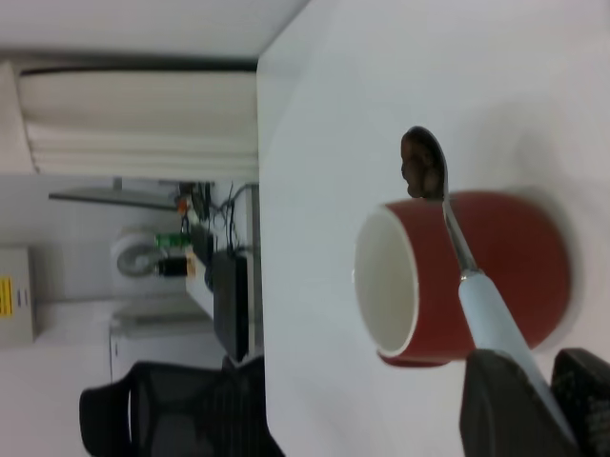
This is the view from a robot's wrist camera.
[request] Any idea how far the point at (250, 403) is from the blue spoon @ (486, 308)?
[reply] 2.20 metres
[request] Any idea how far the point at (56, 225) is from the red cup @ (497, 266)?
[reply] 2.58 metres
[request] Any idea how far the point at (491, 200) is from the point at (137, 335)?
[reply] 2.65 metres
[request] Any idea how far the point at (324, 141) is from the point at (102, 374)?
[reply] 2.42 metres
